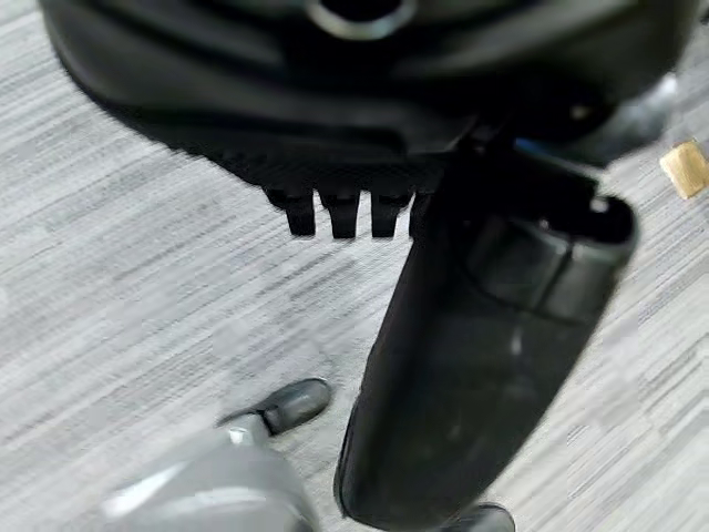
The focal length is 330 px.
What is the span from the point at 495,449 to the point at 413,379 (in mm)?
23

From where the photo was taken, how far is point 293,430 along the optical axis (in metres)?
0.551

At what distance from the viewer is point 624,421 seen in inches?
25.32

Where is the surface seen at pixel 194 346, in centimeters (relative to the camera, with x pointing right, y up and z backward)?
(-28.7, -10.5, -54.7)

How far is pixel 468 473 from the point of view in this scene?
7.1 centimetres

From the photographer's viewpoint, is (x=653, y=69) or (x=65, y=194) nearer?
(x=653, y=69)

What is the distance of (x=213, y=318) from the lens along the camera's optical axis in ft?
1.820

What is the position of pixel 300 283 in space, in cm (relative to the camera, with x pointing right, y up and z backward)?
(-12.1, -0.3, -57.8)

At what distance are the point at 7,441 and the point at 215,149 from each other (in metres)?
0.744

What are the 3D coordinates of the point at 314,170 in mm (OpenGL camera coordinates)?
(-12, 23, -70)

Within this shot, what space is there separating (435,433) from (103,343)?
64.2 centimetres

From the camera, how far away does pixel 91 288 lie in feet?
1.769

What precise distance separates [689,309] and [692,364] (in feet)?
0.353

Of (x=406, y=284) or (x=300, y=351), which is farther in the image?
(x=300, y=351)

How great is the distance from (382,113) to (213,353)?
0.580 m

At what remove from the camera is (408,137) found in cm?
5.3

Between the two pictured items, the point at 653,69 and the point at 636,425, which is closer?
the point at 653,69

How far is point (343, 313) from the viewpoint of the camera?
0.581 m

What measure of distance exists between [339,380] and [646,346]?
0.601 metres

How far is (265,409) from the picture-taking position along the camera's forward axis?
53.6 cm

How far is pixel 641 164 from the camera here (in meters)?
0.702
